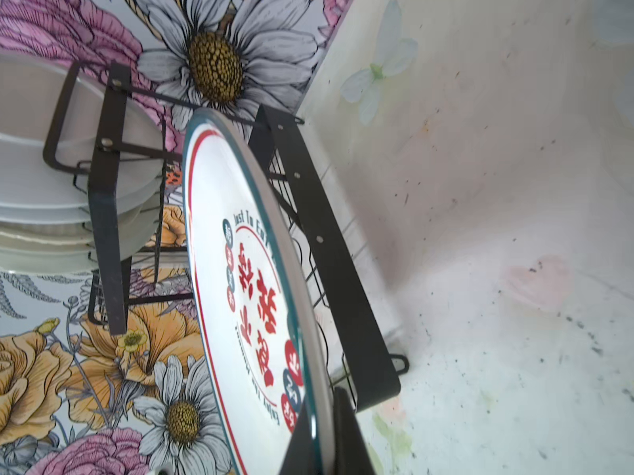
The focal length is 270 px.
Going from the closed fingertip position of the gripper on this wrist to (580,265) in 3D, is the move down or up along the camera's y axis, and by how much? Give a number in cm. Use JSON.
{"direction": "up", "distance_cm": 4.0}

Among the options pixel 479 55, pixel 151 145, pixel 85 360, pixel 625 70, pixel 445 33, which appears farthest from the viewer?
pixel 85 360

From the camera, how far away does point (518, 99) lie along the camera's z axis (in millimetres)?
179

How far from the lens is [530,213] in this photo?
169mm

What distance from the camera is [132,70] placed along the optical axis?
405 millimetres

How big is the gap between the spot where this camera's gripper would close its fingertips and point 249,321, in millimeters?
83

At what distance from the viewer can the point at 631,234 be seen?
0.429ft

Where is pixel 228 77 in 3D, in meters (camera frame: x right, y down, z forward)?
(-0.139, -0.235, 0.439)

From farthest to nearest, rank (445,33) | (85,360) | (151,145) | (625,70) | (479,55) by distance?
(85,360)
(151,145)
(445,33)
(479,55)
(625,70)

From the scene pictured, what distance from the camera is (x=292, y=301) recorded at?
0.070 meters

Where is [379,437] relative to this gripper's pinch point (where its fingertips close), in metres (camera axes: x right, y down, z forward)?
(0.064, 0.143, 0.179)

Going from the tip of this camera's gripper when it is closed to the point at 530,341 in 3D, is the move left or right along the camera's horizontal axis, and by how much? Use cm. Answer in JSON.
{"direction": "right", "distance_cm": 13.6}

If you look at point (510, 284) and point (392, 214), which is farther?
point (392, 214)

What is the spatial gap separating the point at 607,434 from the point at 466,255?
0.386 ft

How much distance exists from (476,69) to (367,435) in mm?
341

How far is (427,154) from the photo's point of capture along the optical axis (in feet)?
0.780

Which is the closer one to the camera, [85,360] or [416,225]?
[416,225]

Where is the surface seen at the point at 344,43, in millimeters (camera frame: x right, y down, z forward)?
(37, -232, 353)

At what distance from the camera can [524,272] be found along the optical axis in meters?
0.169

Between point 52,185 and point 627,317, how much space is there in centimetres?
38.2

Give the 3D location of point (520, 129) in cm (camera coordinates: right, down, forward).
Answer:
(13.6, -6.7, 17.6)

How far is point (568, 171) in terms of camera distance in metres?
0.154

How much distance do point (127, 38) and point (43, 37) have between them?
0.093m

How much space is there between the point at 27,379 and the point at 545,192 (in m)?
1.000

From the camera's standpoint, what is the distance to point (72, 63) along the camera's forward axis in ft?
0.947

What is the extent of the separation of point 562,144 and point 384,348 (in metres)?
0.187
